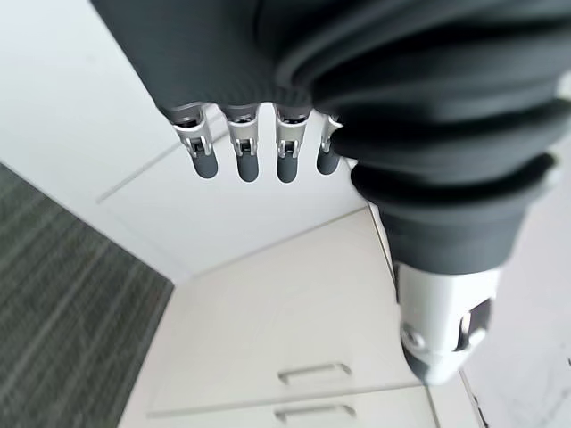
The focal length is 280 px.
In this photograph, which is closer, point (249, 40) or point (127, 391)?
point (249, 40)

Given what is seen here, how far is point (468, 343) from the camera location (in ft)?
0.247

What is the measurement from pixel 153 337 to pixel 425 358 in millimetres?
936

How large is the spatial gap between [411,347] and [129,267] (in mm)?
932

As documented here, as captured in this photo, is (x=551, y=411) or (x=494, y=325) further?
(x=494, y=325)

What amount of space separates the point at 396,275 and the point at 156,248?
98.2 cm

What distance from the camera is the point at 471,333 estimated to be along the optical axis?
72mm

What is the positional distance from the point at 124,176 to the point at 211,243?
12.16 inches

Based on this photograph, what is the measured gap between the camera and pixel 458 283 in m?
0.062

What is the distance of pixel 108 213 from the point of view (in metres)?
0.835

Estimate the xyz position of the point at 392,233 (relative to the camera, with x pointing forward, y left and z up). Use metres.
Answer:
(0.066, -0.025, -0.001)

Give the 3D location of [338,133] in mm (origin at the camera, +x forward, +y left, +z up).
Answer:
(64, -12, 23)

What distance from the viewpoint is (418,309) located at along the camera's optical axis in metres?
0.074

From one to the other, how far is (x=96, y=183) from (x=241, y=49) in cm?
86.3

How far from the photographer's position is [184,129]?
132 mm

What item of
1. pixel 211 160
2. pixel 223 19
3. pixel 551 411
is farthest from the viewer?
pixel 551 411

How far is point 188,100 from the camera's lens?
8.2 cm

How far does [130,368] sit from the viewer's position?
0.761 meters

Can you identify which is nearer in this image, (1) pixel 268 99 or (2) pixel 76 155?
(1) pixel 268 99

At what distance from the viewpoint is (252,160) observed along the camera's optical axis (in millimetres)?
169

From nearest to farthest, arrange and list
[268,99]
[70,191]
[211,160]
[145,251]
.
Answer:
1. [268,99]
2. [211,160]
3. [70,191]
4. [145,251]

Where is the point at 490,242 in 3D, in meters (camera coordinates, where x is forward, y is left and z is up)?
(0.055, -0.040, -0.002)

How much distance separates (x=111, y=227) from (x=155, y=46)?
94.9 centimetres
